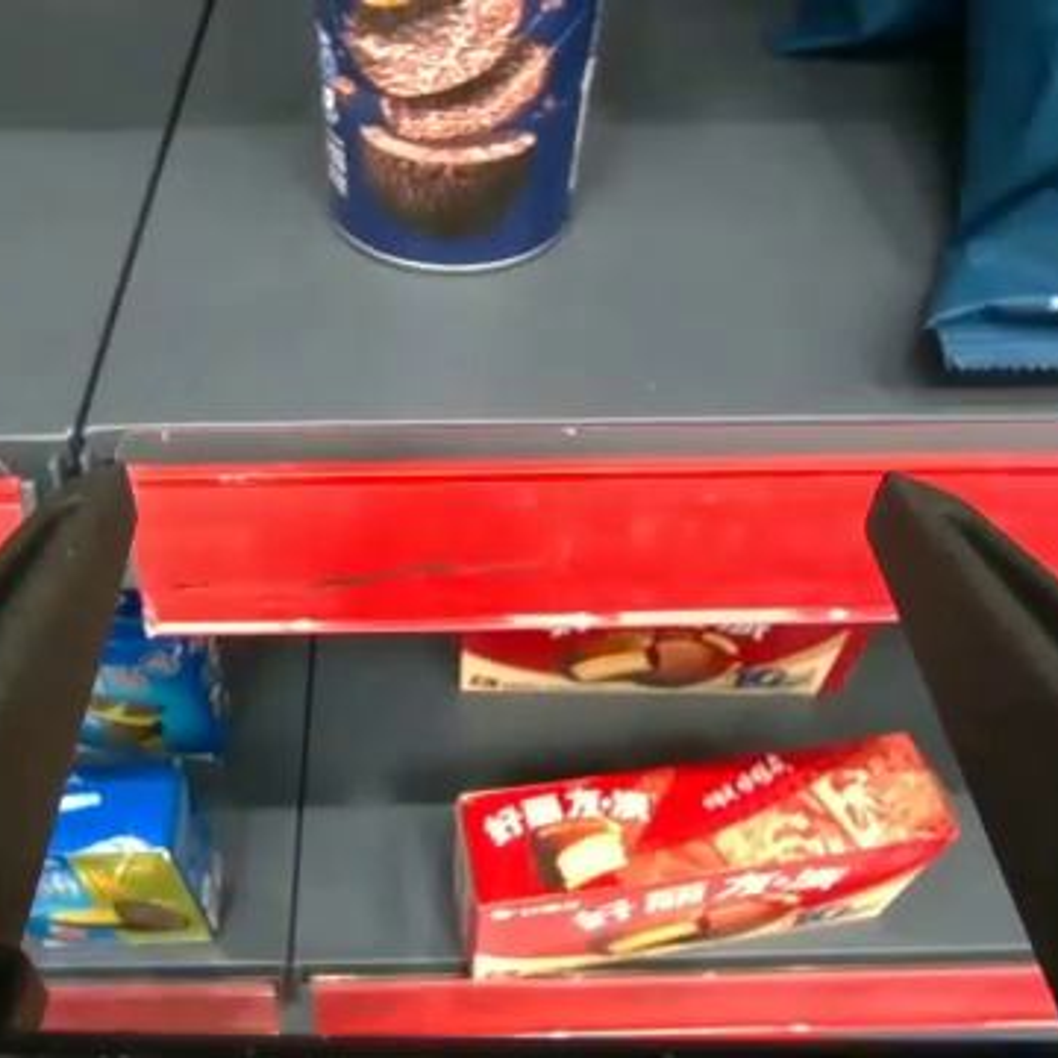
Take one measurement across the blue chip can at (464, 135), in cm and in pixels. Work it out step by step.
Actual span ≈ 6.1 cm
Edges: (327, 135), (580, 135)
Span in the image = 580 - 327 = 253 px
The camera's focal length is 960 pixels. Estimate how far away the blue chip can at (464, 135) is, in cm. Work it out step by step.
Distance = focal length * actual span / span in the image = 960 * 6.1 / 253 = 23.1 cm
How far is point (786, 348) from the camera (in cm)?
22.4
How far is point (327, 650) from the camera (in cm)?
64.7
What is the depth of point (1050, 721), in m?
0.088
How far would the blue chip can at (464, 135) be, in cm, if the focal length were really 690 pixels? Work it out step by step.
Distance = focal length * actual span / span in the image = 690 * 6.1 / 253 = 16.6 cm
